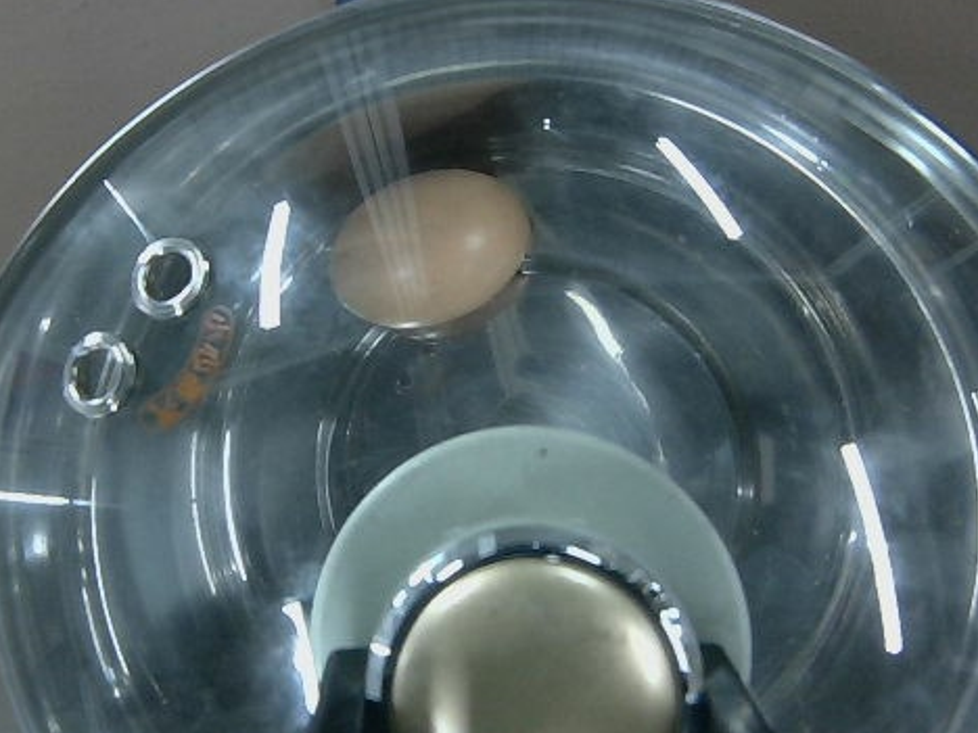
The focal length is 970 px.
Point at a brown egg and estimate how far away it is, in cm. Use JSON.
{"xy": [431, 245], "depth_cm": 26.0}
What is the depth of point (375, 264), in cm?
26.2
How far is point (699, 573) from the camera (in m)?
0.168
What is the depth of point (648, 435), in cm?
29.1
